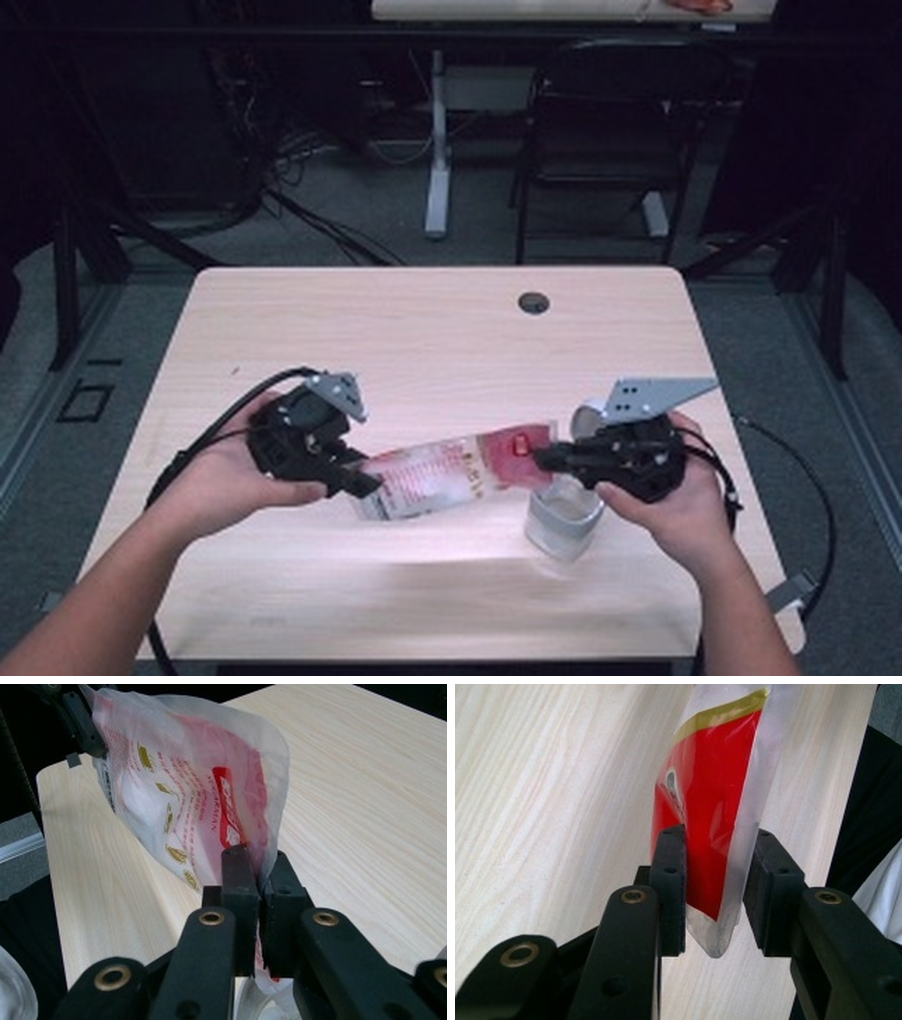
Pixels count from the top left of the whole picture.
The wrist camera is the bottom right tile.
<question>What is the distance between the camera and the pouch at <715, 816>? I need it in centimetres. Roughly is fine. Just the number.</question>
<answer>8</answer>
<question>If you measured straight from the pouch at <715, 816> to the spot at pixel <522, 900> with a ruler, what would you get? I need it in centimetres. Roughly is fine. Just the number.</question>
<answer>22</answer>
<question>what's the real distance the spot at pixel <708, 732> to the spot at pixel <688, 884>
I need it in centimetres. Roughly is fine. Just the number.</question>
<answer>5</answer>
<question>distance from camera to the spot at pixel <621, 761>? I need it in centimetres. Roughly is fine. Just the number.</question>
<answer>28</answer>
